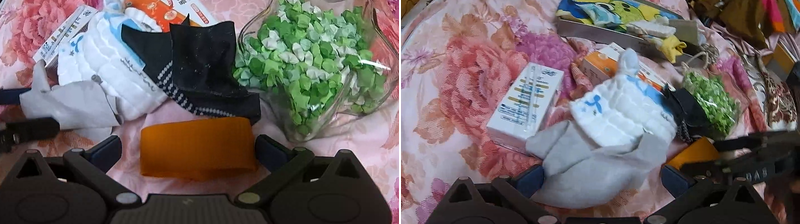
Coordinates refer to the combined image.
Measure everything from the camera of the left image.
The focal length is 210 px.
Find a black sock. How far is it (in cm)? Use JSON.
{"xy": [202, 72], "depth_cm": 15.9}
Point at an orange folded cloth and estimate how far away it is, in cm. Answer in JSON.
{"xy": [197, 148], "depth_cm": 12.9}
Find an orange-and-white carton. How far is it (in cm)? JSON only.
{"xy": [170, 4], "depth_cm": 20.4}
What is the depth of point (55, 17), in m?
0.261
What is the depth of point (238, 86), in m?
0.148
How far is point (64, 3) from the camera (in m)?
0.271
